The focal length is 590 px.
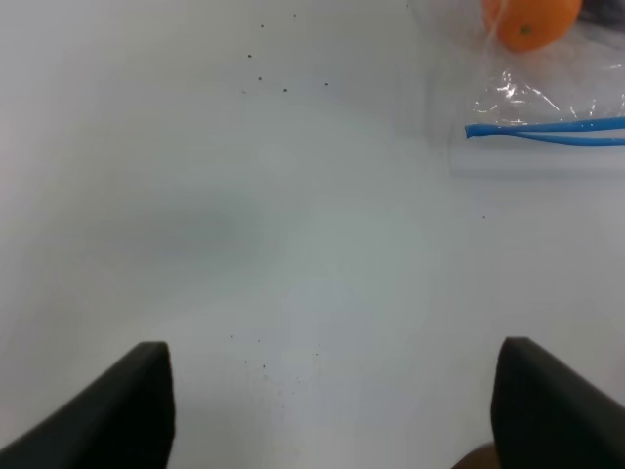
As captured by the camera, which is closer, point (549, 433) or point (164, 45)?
point (549, 433)

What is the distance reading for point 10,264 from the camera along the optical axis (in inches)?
15.66

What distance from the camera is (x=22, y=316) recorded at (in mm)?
378

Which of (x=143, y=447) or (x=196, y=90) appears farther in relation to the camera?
(x=196, y=90)

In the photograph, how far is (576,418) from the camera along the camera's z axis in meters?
0.090

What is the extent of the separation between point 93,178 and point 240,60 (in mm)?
155

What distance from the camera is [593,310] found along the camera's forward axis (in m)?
0.389

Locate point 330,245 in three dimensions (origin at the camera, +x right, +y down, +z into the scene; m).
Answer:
(0.009, 0.005, 0.413)

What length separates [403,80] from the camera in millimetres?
492

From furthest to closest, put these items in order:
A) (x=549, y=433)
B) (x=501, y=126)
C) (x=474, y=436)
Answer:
(x=501, y=126), (x=474, y=436), (x=549, y=433)

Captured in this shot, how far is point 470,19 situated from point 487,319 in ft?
0.950

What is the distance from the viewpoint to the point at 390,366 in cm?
36.5

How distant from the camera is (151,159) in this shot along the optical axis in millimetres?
442

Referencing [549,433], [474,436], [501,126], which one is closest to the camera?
[549,433]

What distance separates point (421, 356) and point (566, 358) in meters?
0.090

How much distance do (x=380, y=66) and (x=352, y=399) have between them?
281mm

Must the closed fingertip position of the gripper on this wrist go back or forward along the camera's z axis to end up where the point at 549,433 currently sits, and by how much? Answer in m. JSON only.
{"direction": "back", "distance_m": 0.026}

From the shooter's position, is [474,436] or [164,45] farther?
[164,45]

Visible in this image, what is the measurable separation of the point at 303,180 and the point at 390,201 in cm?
6.6

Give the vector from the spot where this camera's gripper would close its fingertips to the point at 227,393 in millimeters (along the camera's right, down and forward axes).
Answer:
(-57, 62, 230)

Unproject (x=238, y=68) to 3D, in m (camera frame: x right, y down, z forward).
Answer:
(-0.065, -0.139, 0.488)

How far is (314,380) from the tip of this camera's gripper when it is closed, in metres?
0.242

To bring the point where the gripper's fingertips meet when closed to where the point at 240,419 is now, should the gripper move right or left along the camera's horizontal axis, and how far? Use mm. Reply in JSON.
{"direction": "left", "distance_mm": 48}

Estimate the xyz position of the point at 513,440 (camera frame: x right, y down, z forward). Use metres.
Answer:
(0.037, 0.038, 0.113)

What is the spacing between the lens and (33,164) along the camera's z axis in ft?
1.431

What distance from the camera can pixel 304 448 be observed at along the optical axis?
1.111 ft

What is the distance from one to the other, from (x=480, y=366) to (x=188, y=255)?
8.02 inches
